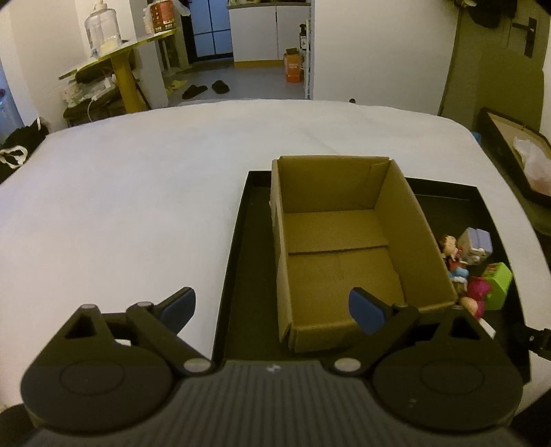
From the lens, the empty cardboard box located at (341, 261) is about 30.3 cm away.
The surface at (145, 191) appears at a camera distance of 42.8 cm.
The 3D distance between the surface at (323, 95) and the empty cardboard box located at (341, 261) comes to 149.0 cm.
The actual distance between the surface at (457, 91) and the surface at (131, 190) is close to 176.0 cm.
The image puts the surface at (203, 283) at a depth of 30.6 cm.
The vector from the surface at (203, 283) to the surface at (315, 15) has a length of 149.9 cm.
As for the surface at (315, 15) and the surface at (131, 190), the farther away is the surface at (315, 15).
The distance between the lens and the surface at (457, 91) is 110.5 cm.
